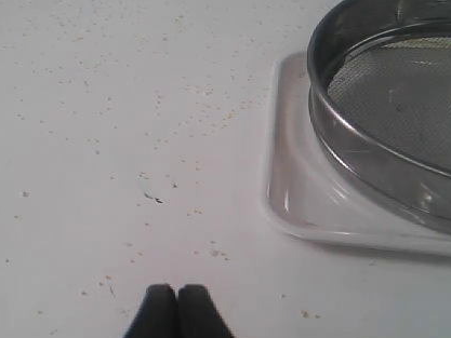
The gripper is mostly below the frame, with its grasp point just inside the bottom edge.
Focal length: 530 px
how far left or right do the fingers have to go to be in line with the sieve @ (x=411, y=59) Looks like 17.8cm to the right.
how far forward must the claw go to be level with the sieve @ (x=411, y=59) 30.3cm ahead.
